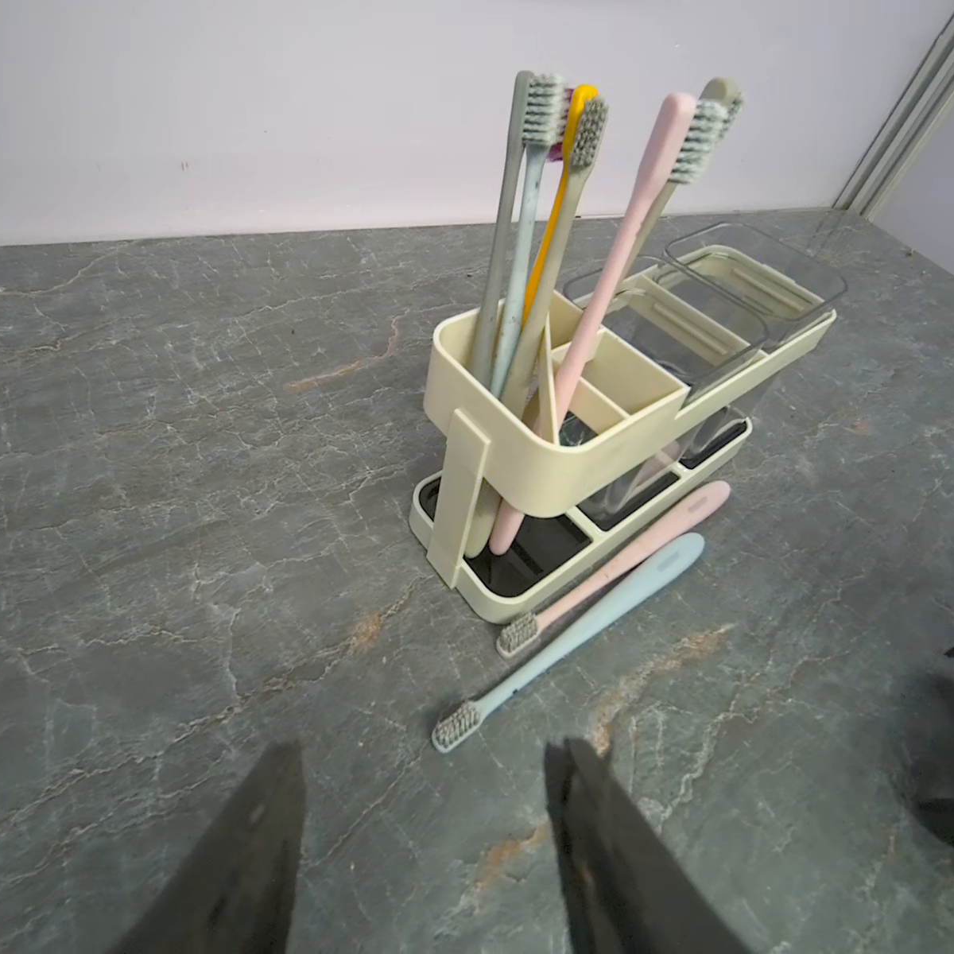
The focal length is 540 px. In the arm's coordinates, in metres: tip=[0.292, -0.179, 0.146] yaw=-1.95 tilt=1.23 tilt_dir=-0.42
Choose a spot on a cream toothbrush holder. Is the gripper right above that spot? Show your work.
Cream toothbrush holder: at (508, 451)
Where the gripper would land: (374, 896)
Offset right in the picture ≈ 0.037 m
Offset up in the picture ≈ 0.108 m
Picture right, in the arm's axes = (cos(yaw), sin(yaw)) = (cos(-1.95), sin(-1.95)) = (-0.370, -0.929)
Picture up, in the arm's axes = (-sin(yaw), cos(yaw)) = (0.929, -0.370)
Move = offset right * picture right + offset up * picture up = 0.037 * (-0.370, -0.929) + 0.108 * (0.929, -0.370) = (0.087, -0.074) m
Goal = tip + move = (0.292, -0.179) + (0.087, -0.074) = (0.379, -0.253) m
Distance to move = sqrt(0.087^2 + (-0.074)^2) = 0.114 m
Lined up (within 0.02 m)? 0.114 >= 0.02, so no
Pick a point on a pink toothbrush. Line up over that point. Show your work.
Pink toothbrush: at (709, 494)
Where the gripper would land: (374, 896)
Offset right in the picture ≈ 0.189 m
Offset up in the picture ≈ 0.181 m
Picture right, in the arm's axes = (cos(yaw), sin(yaw)) = (cos(-1.95), sin(-1.95)) = (-0.370, -0.929)
Picture up, in the arm's axes = (-sin(yaw), cos(yaw)) = (0.929, -0.370)
Move = offset right * picture right + offset up * picture up = 0.189 * (-0.370, -0.929) + 0.181 * (0.929, -0.370) = (0.098, -0.243) m
Goal = tip + move = (0.292, -0.179) + (0.098, -0.243) = (0.390, -0.422) m
Distance to move = sqrt(0.098^2 + (-0.243)^2) = 0.262 m
Already lined up (within 0.02 m)? 0.262 >= 0.02, so no
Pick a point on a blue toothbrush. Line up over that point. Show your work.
Blue toothbrush: at (672, 561)
Where the gripper would land: (374, 896)
Offset right in the picture ≈ 0.152 m
Offset up in the picture ≈ 0.136 m
Picture right, in the arm's axes = (cos(yaw), sin(yaw)) = (cos(-1.95), sin(-1.95)) = (-0.370, -0.929)
Picture up, in the arm's axes = (-sin(yaw), cos(yaw)) = (0.929, -0.370)
Move = offset right * picture right + offset up * picture up = 0.152 * (-0.370, -0.929) + 0.136 * (0.929, -0.370) = (0.070, -0.192) m
Goal = tip + move = (0.292, -0.179) + (0.070, -0.192) = (0.362, -0.371) m
Distance to move = sqrt(0.070^2 + (-0.192)^2) = 0.204 m
Already lined up (within 0.02 m)? 0.204 >= 0.02, so no
